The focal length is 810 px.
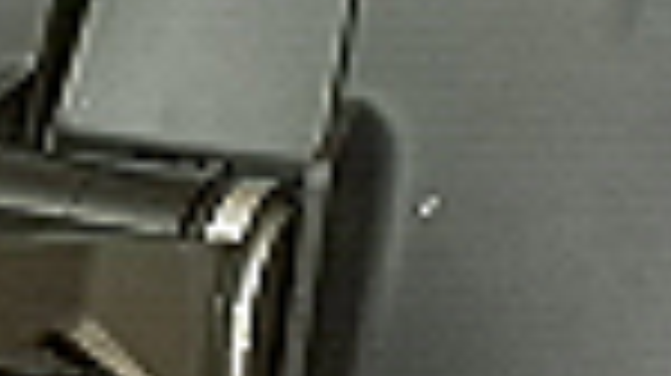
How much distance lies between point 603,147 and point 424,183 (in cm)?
9.0

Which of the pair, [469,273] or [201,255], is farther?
[469,273]

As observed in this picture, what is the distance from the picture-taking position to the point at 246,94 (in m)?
0.469

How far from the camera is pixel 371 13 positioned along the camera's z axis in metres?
0.442

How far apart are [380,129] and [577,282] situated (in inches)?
4.91

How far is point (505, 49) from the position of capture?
0.425 metres

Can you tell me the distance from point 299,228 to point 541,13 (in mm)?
170

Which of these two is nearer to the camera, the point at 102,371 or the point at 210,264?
the point at 102,371

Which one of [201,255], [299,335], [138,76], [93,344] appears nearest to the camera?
[93,344]

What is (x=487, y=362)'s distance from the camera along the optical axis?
1.334 ft

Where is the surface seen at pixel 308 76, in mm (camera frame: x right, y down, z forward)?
(-16, -65, 461)

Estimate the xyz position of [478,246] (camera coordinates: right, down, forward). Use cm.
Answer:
(7.2, 2.9, 41.4)

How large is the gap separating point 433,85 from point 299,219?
0.108m

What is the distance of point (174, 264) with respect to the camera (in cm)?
29.5

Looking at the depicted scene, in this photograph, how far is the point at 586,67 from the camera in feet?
1.361

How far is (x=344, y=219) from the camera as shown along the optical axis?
42.8 centimetres

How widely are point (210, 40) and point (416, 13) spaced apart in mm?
129

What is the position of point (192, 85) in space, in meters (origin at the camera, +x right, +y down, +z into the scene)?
(-0.086, -0.062, 0.480)

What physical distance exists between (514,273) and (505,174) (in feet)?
0.163

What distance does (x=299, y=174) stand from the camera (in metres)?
0.443

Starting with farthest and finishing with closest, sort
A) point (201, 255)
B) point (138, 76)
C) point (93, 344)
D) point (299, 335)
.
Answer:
point (138, 76)
point (299, 335)
point (201, 255)
point (93, 344)

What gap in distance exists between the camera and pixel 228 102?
0.471 meters

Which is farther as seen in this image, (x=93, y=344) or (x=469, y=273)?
(x=469, y=273)
